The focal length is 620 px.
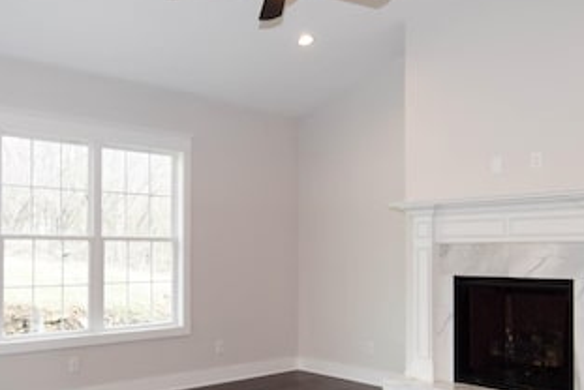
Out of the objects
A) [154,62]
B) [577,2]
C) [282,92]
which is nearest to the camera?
[577,2]

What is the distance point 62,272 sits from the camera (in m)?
5.35

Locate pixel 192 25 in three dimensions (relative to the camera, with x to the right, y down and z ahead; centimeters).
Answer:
(-84, -140, 523)

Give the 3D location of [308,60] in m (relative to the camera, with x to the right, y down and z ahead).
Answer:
(0.14, -1.28, 6.16)

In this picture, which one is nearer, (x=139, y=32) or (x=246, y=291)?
(x=139, y=32)

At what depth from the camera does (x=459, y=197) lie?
5045 mm

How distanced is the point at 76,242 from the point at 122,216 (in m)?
0.56

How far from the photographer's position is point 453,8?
17.7 feet

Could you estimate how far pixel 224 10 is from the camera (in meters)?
5.13

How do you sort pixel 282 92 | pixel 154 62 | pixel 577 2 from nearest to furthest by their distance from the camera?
pixel 577 2 → pixel 154 62 → pixel 282 92

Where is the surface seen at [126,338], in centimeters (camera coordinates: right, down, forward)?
(-157, 136, 564)

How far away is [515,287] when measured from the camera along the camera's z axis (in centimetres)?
490

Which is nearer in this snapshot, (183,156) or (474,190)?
(474,190)

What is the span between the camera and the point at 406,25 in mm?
5658

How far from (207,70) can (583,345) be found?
13.0ft

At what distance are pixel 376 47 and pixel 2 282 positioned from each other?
13.1 feet

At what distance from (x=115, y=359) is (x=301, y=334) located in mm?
2440

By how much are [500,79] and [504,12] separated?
52 centimetres

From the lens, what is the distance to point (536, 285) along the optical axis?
4.78 m

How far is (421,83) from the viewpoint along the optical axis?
18.1ft

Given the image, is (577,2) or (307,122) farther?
(307,122)

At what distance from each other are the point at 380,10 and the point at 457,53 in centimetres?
74

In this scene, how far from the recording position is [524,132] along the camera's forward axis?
487 cm
